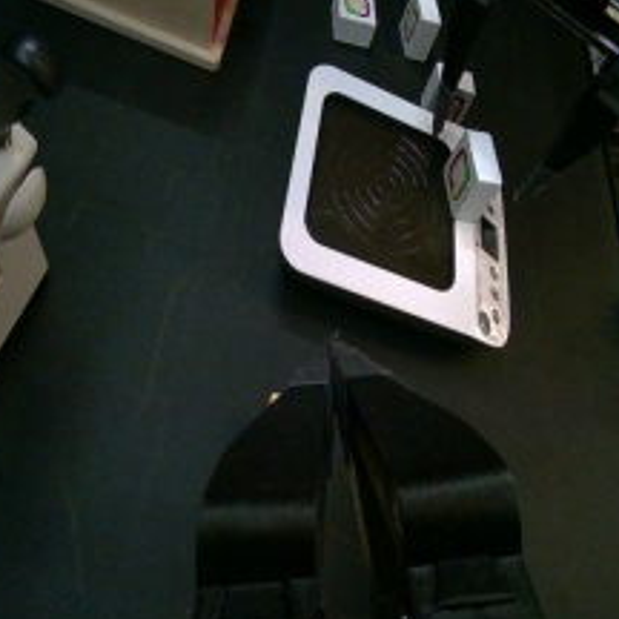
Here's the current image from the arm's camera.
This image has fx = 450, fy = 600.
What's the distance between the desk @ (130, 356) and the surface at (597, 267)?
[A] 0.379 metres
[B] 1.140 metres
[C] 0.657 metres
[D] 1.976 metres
A
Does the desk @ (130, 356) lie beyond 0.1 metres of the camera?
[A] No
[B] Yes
B
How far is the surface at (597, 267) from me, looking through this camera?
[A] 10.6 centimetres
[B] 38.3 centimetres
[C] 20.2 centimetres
B
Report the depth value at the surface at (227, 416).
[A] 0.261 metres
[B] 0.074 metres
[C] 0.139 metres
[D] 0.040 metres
A
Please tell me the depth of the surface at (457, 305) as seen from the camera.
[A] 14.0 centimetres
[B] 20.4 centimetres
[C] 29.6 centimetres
C
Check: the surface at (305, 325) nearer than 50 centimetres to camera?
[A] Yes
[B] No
A
